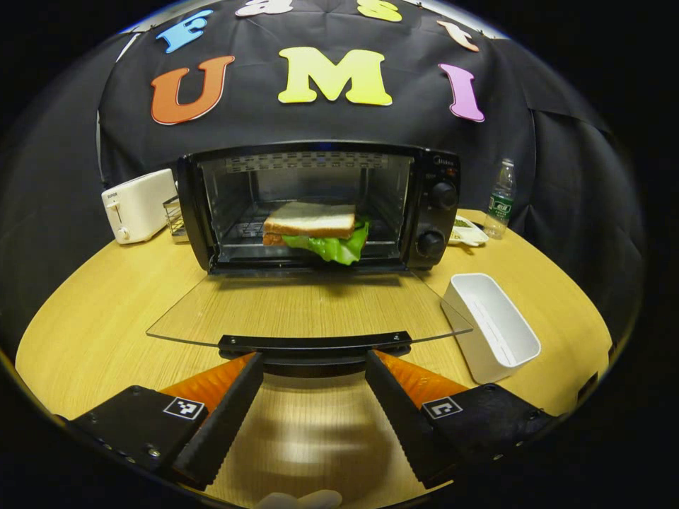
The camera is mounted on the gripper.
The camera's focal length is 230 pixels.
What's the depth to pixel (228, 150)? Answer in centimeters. About 19.2 centimeters from the camera.
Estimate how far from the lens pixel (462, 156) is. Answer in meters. Around 0.611 meters.
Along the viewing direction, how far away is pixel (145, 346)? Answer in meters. Approximately 0.172 meters.
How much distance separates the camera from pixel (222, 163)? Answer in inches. It's about 8.2 inches away.
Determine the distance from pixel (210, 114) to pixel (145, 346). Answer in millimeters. ~663 millimeters
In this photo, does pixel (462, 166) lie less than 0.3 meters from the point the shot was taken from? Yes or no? no
